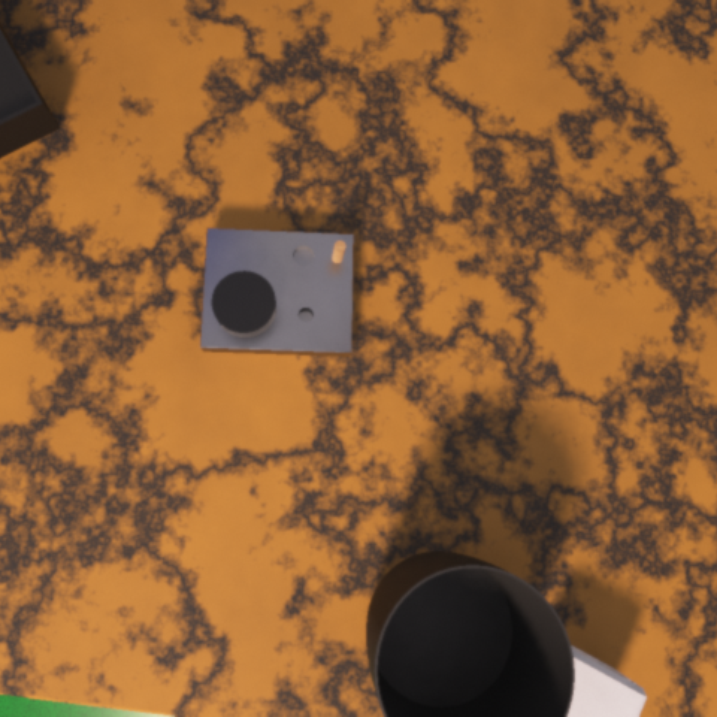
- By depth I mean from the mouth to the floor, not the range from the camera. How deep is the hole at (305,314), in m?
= 0.009
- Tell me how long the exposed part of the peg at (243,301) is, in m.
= 0.012
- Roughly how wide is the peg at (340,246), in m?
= 0.006
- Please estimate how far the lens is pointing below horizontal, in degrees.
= 80
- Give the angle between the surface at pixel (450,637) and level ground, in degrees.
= 0
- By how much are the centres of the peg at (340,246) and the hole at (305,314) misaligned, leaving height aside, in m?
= 0.035
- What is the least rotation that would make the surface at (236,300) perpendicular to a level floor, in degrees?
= 90
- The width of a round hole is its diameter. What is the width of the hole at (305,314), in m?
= 0.008
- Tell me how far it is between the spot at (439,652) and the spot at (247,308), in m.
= 0.196
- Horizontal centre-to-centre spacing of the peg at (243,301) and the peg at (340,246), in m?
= 0.055
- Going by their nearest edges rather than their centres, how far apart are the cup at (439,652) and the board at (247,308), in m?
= 0.106
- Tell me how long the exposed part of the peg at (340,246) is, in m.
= 0.019
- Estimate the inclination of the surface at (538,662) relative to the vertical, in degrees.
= 3
